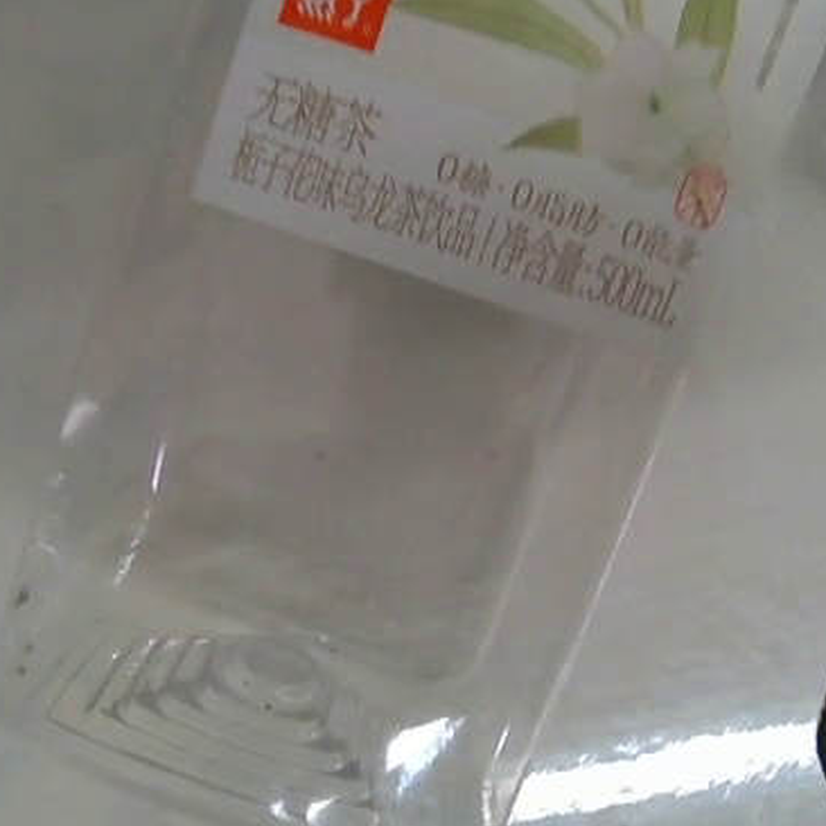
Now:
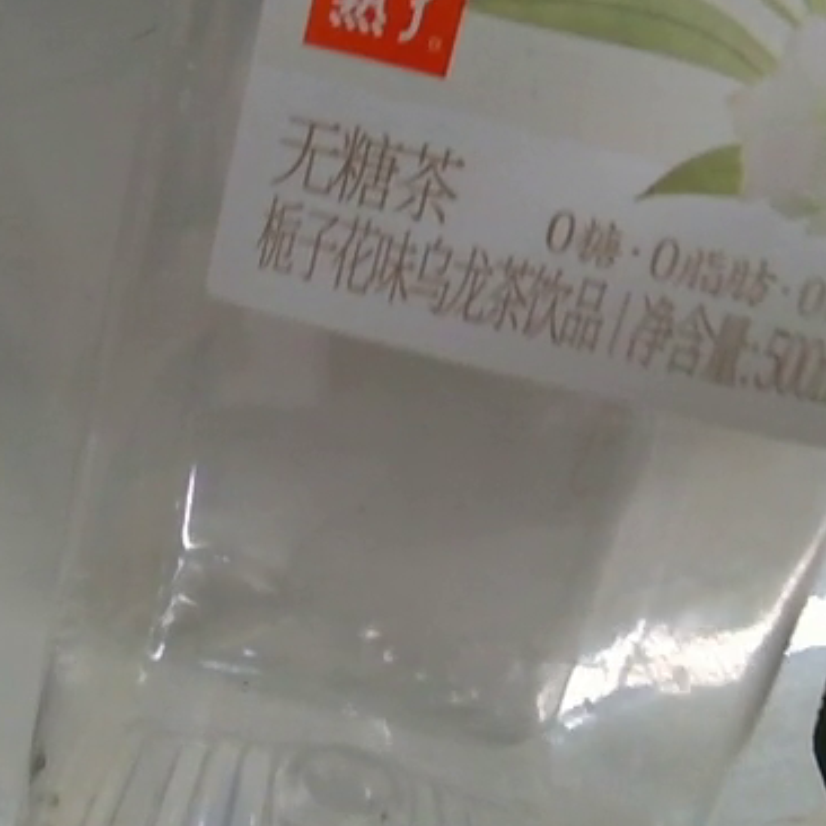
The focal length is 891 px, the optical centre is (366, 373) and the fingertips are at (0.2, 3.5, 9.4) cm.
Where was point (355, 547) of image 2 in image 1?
[306, 481]
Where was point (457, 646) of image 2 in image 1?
[388, 584]
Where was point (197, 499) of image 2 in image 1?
[173, 420]
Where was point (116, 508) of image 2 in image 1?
[105, 425]
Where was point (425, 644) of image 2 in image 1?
[362, 577]
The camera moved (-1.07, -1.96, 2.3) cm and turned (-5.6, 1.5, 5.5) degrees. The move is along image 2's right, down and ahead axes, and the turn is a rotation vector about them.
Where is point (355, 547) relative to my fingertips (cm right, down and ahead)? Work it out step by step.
Same point in image 1: (306, 481)
Lens distortion: small
Without the rotation = (306, 481) rotated by (5.6, -1.5, -5.5) degrees = (289, 400)
Disparity in y = 400 − 547 = -147 px
Pixels from centre = 400 − 373 = 27 px
Depth = (focal length × move down − pixels from centre × move ahead) ÷ disparity = (891 × (-1.96) − 27 × 2.3) ÷ (-147) = (-1746.36 − 62.1) ÷ (-147) = -1808.46 ÷ (-147) = 12.3 cm
Right of the camera = (x − centre x) × depth ÷ focal length = (355 − 366) × 12.3 ÷ 891 = -0.2 cm
Down from the camera = (y − centre y) × depth ÷ focal length = (547 − 373) × 12.3 ÷ 891 = 2.4 cm
Offset = (right, down, depth) − fingertips = (-0.2, 2.4, 12.3) − (0.2, 3.5, 9.4) = (-0.4, -1.1, 2.9) cm
Between the fingers? no
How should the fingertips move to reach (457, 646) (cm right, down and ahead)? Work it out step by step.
Same point in image 1: (388, 584)
Lens distortion: small
Without the rotation = (388, 584) rotated by (5.6, -1.5, -5.5) degrees = (380, 492)
Disparity in y = 492 − 646 = -154 px
Pixels from centre = 492 − 373 = 119 px
Depth = (focal length × move down − pixels from centre × move ahead) ÷ disparity = (891 × (-1.96) − 119 × 2.3) ÷ (-154) = (-1746.36 − 273.7) ÷ (-154) = -2020.06 ÷ (-154) = 13.1 cm
Right of the camera = (x − centre x) × depth ÷ focal length = (457 − 366) × 13.1 ÷ 891 = 1.3 cm
Down from the camera = (y − centre y) × depth ÷ focal length = (646 − 373) × 13.1 ÷ 891 = 4.0 cm
Offset = (right, down, depth) − fingertips = (1.3, 4.0, 13.1) − (0.2, 3.5, 9.4) = (1.1, 0.5, 3.7) cm
Between the fingers? no
